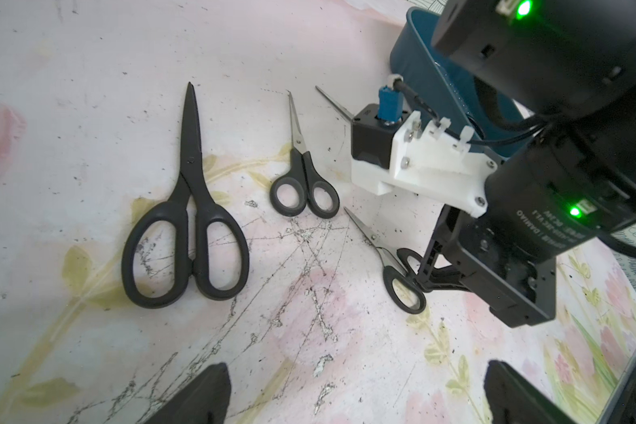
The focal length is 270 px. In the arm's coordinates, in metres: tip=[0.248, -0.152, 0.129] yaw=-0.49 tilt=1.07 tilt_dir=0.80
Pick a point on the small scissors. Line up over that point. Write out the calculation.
Small scissors: pixel (396, 272)
Spot straight below the gripper: (281, 388)
Error right in the picture ≈ 0.097 m
Error up in the picture ≈ 0.092 m
Picture right, in the arm's axes = (cos(yaw), sin(yaw)) = (cos(-0.49), sin(-0.49)) = (0.882, -0.471)
Picture up, in the arm's axes = (-sin(yaw), cos(yaw)) = (0.471, 0.882)
Move = error right × picture right + error up × picture up = 0.097 × (0.882, -0.471) + 0.092 × (0.471, 0.882) = (0.129, 0.035) m
New position = tip + move = (0.248, -0.152) + (0.129, 0.035) = (0.377, -0.117) m
Distance to move = √(0.129² + 0.035²) = 0.134 m
Already lined up (within 0.02 m)? 0.134 ≥ 0.02, so no
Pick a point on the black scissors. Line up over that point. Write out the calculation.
Black scissors: pixel (169, 212)
Spot straight below the gripper: (281, 388)
Error right in the picture ≈ -0.092 m
Error up in the picture ≈ 0.095 m
Picture right, in the arm's axes = (cos(yaw), sin(yaw)) = (cos(-0.49), sin(-0.49)) = (0.882, -0.471)
Picture up, in the arm's axes = (-sin(yaw), cos(yaw)) = (0.471, 0.882)
Move = error right × picture right + error up × picture up = -0.092 × (0.882, -0.471) + 0.095 × (0.471, 0.882) = (-0.036, 0.127) m
New position = tip + move = (0.248, -0.152) + (-0.036, 0.127) = (0.212, -0.025) m
Distance to move = √((-0.036)² + 0.127²) = 0.132 m
Already lined up (within 0.02 m)? 0.132 ≥ 0.02, so no
